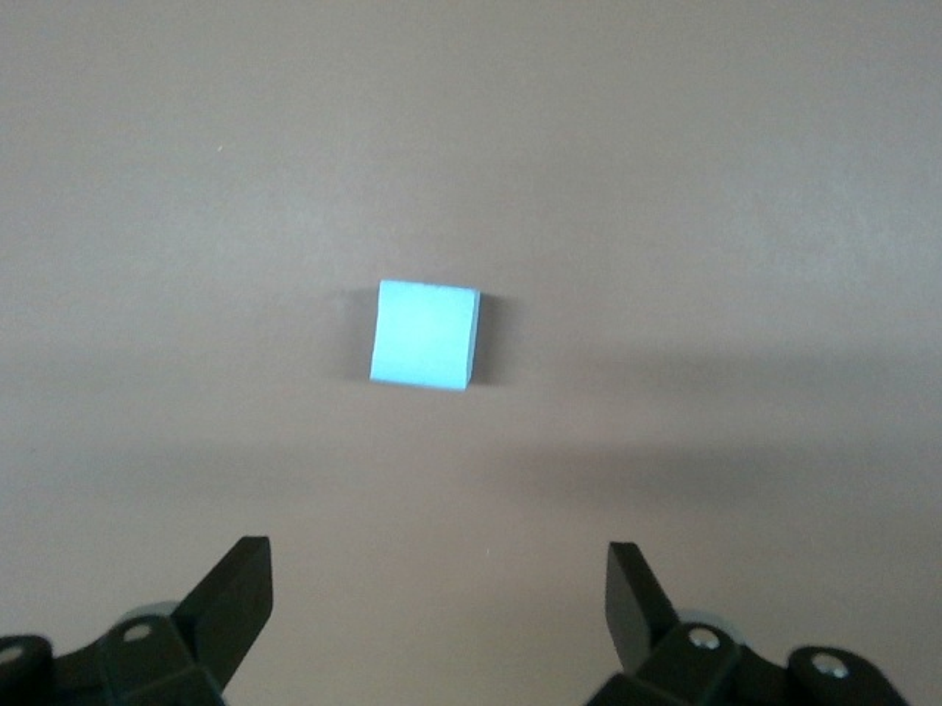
gripper has to go left to reach the blue block seen at (424,336)? Yes or no?
Answer: Yes.
Measure how far the blue block seen at (424,336) sits above or below the gripper's centerline in the wrist view. Report lengths in inches.
Answer: 2.4 inches up.
How far is the blue block seen at (424,336) from where the picture was taken, in inches?
Answer: 13.6 inches.
